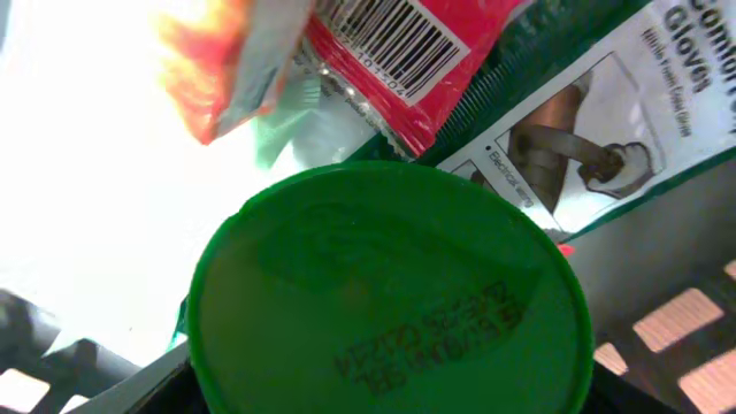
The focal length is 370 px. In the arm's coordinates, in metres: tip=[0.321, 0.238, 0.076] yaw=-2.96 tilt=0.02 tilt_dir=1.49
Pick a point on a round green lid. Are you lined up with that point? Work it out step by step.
Round green lid: at (391, 300)
Going straight down, the gripper lands at: (368, 280)
Error right in the image: about 0.004 m
Error up in the image: about 0.029 m (measured parallel to the ground, though from here the point appears below the landing spot)
Image right, in the arm's axes = (cos(yaw), sin(yaw)) = (cos(-2.96), sin(-2.96)) = (-0.984, -0.181)
Image up, in the arm's axes = (-sin(yaw), cos(yaw)) = (0.181, -0.984)
Move = error right * image right + error up * image up = 0.004 * (-0.984, -0.181) + 0.029 * (0.181, -0.984) = (0.001, -0.029) m
New position = tip + move = (0.321, 0.238) + (0.001, -0.029) = (0.322, 0.209) m
Distance to move = sqrt(0.001^2 + (-0.029)^2) = 0.029 m
Lined up (within 0.02 m)? 0.029 >= 0.02, so no
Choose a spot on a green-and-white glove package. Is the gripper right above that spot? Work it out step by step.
Green-and-white glove package: at (598, 127)
Going straight down, the gripper lands at: (368, 280)
Error right in the image: about 0.069 m
Error up in the image: about 0.045 m
Image right, in the arm's axes = (cos(yaw), sin(yaw)) = (cos(-2.96), sin(-2.96)) = (-0.984, -0.181)
Image up, in the arm's axes = (-sin(yaw), cos(yaw)) = (0.181, -0.984)
Move = error right * image right + error up * image up = 0.069 * (-0.984, -0.181) + 0.045 * (0.181, -0.984) = (-0.060, -0.057) m
New position = tip + move = (0.321, 0.238) + (-0.060, -0.057) = (0.261, 0.181) m
Distance to move = sqrt((-0.060)^2 + (-0.057)^2) = 0.083 m
Lined up (within 0.02 m)? 0.083 >= 0.02, so no
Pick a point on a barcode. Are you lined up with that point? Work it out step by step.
Barcode: at (396, 41)
Going straight down, the gripper lands at: (368, 280)
Error right in the image: about 0.007 m
Error up in the image: about 0.069 m
Image right, in the arm's axes = (cos(yaw), sin(yaw)) = (cos(-2.96), sin(-2.96)) = (-0.984, -0.181)
Image up, in the arm's axes = (-sin(yaw), cos(yaw)) = (0.181, -0.984)
Move = error right * image right + error up * image up = 0.007 * (-0.984, -0.181) + 0.069 * (0.181, -0.984) = (0.006, -0.069) m
New position = tip + move = (0.321, 0.238) + (0.006, -0.069) = (0.327, 0.169) m
Distance to move = sqrt(0.006^2 + (-0.069)^2) = 0.069 m
Lined up (within 0.02 m)? 0.069 >= 0.02, so no
